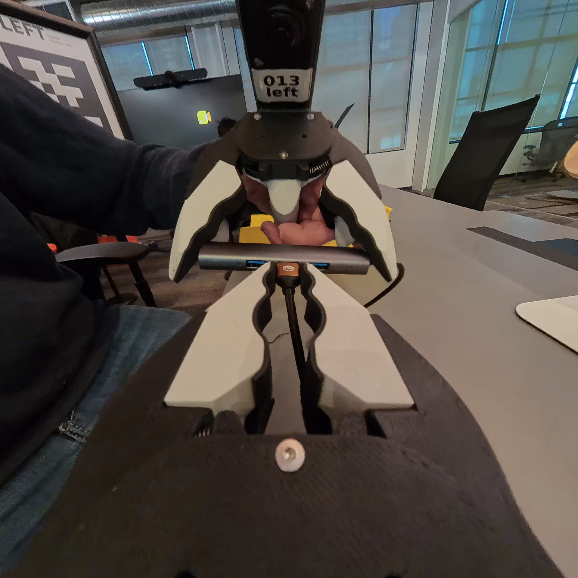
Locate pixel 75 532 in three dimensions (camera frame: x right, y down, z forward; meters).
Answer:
(-0.035, 0.040, 0.040)

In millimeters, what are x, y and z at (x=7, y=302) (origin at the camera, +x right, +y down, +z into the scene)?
(-285, 14, 246)

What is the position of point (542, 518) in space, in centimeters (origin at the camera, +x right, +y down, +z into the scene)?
(15.1, 13.6, 14.4)

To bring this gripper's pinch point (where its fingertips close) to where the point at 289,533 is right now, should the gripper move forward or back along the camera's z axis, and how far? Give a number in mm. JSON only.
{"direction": "back", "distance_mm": 112}

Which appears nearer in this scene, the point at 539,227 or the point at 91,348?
the point at 91,348

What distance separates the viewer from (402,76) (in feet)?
14.043

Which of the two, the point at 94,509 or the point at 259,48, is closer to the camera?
the point at 94,509

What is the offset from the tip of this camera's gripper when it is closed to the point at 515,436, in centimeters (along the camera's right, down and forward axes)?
(17.2, 12.7, 3.2)

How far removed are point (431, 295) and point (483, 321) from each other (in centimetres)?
7.6

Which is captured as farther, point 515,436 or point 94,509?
point 515,436

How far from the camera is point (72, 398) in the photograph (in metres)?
0.278

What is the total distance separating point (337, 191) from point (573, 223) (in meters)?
3.584

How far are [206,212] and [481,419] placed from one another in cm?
26.8

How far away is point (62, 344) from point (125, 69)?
591.5 centimetres

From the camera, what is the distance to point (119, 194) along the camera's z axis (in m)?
0.347

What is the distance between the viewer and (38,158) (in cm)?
29.0

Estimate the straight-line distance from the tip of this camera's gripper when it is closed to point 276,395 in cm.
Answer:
15.0

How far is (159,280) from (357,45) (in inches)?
196.14

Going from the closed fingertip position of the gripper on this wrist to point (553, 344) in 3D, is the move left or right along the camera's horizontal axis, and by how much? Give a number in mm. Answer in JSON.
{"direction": "right", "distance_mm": 280}

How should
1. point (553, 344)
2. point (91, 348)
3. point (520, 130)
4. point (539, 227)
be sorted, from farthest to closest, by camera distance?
1. point (520, 130)
2. point (539, 227)
3. point (91, 348)
4. point (553, 344)

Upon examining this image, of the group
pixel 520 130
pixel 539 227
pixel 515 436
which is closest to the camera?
pixel 515 436

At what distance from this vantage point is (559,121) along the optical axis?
401.2 centimetres

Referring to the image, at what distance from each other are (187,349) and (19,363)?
289 millimetres

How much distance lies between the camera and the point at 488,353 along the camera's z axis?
0.257 m

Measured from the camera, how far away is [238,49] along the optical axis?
4008mm

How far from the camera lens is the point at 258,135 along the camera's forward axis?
181mm

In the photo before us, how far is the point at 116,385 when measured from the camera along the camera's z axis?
12.59 inches
